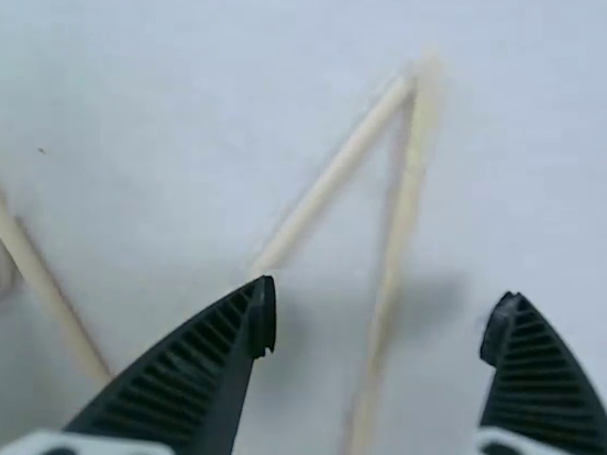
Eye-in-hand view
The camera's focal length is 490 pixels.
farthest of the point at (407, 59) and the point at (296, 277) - The point at (296, 277).
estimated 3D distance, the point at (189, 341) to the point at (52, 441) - 3.3 cm.
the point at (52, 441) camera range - 7.4 cm.
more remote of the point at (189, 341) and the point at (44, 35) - The point at (44, 35).
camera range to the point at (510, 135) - 11.9 cm.
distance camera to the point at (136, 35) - 12.2 cm.
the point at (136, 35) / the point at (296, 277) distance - 7.4 cm.
